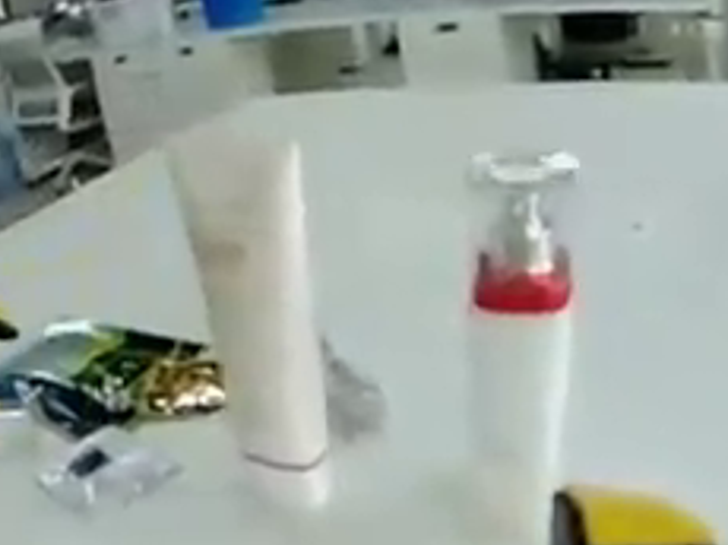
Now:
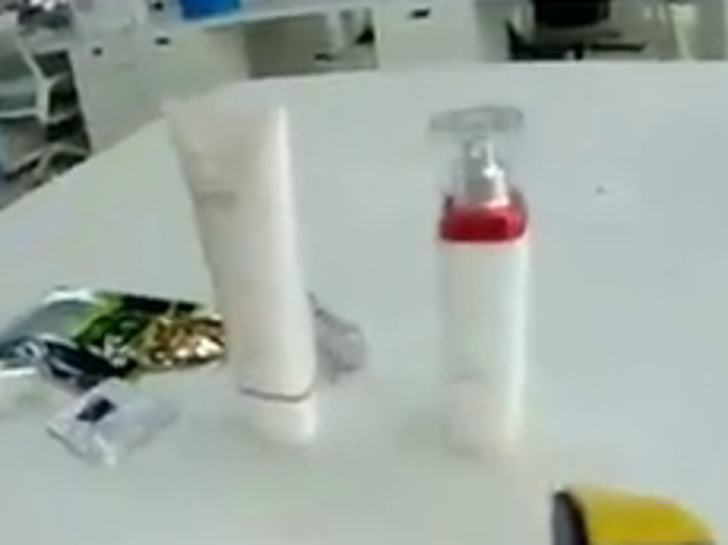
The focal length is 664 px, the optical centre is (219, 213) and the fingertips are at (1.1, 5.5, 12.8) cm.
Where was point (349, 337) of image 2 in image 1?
[366, 395]
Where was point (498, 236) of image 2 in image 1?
[539, 306]
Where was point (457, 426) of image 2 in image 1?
[482, 500]
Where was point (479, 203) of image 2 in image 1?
[520, 266]
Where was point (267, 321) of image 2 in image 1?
[275, 384]
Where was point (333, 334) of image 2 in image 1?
[348, 391]
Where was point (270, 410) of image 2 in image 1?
[277, 478]
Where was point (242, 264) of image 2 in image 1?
[248, 324]
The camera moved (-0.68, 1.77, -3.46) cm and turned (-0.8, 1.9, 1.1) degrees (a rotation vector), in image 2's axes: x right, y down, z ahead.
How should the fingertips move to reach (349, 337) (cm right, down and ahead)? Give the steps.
Match in image 1: (366, 395)
Lens distortion: too large to triangulate
Depth by eye ≈ 37.8 cm
Right of the camera ≈ 7.6 cm
Down from the camera ≈ 7.2 cm
From the fingertips = (right, down, depth) − fingertips = (7.6, 7.2, 37.8) − (1.1, 5.5, 12.8) = (6.5, 1.7, 25.0) cm
Would closing now pinch that exact spot? no
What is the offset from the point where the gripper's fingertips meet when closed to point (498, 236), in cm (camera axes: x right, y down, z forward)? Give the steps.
Match in image 1: (539, 306)
Lens distortion: too large to triangulate
Depth by eye ≈ 25.1 cm
Right of the camera ≈ 11.2 cm
Down from the camera ≈ 0.9 cm
From the fingertips = (right, down, depth) − fingertips = (11.2, 0.9, 25.1) − (1.1, 5.5, 12.8) = (10.1, -4.6, 12.3) cm
Would closing now pinch that exact spot? no
